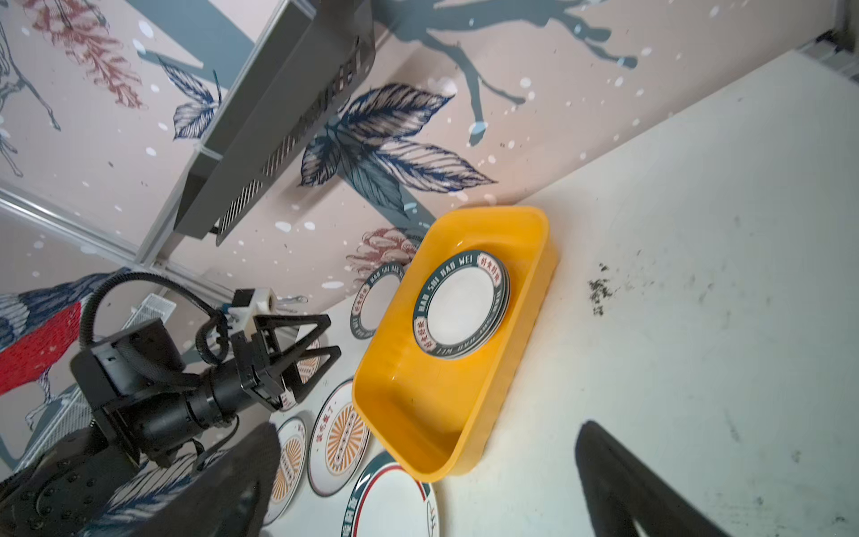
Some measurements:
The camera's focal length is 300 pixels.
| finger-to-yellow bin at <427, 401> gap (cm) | 40 |
